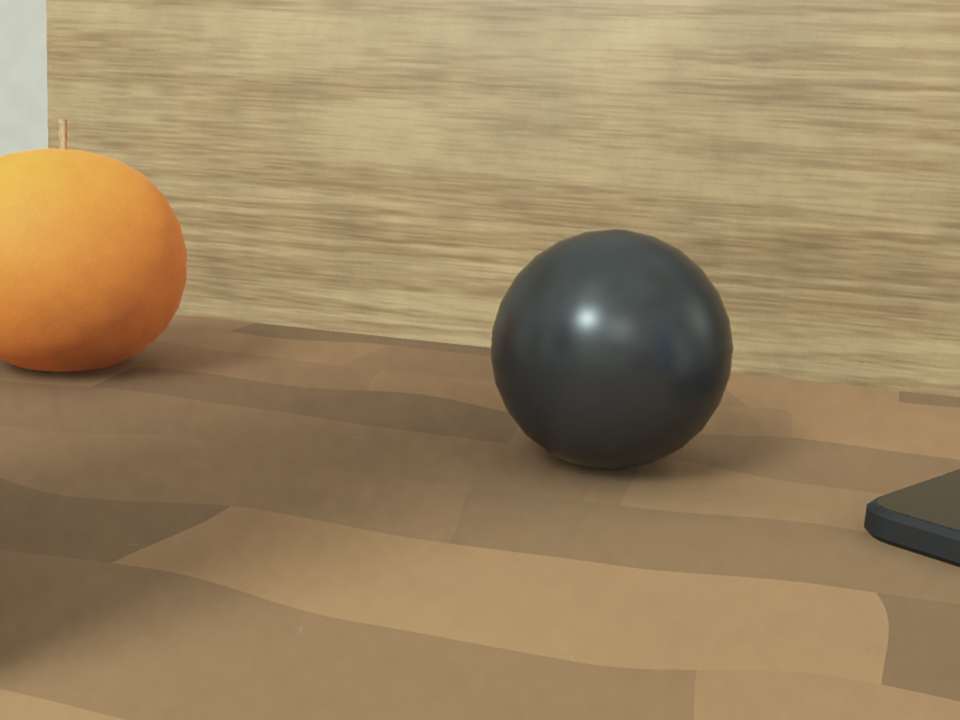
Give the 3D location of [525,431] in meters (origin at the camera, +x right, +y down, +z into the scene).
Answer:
(0.013, 0.020, 0.298)

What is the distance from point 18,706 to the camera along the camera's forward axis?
0.162m

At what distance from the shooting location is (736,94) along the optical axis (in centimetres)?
56.7

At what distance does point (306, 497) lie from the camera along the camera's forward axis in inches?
10.45

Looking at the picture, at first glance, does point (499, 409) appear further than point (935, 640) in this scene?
Yes

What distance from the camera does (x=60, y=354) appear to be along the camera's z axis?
14.16 inches

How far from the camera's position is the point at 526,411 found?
0.287 metres

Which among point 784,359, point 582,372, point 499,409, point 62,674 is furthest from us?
point 784,359

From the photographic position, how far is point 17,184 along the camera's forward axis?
0.347 metres

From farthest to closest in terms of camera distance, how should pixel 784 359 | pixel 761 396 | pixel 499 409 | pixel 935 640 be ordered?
1. pixel 784 359
2. pixel 761 396
3. pixel 499 409
4. pixel 935 640

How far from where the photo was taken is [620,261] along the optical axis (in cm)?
27.9

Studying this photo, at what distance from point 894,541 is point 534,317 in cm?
10.2

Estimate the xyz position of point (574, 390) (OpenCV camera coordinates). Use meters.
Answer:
(0.024, 0.008, 0.274)

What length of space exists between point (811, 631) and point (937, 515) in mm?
68

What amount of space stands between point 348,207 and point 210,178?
0.089 m

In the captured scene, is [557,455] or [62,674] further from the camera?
[557,455]

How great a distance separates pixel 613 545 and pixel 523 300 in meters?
0.072

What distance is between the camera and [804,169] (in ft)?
1.855

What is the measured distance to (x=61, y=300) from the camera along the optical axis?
0.347m

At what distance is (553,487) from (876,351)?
345mm

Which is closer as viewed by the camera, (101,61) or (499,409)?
(499,409)

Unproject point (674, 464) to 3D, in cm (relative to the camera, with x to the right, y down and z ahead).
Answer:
(5.6, 3.0, 31.5)

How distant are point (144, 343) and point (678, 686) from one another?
0.257 m
